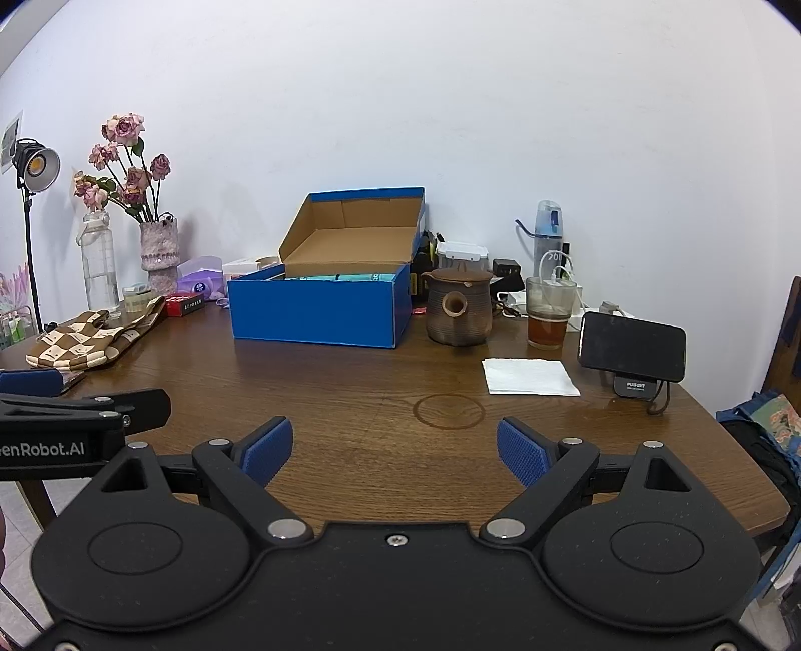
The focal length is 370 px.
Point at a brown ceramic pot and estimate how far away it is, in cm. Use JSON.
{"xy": [460, 306], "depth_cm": 49.7}
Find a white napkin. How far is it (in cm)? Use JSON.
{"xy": [507, 376], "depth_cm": 45.6}
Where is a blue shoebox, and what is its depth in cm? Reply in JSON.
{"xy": [340, 286], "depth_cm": 53.8}
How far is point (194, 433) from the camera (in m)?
0.33
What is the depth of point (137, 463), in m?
0.07
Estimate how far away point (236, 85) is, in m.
0.83
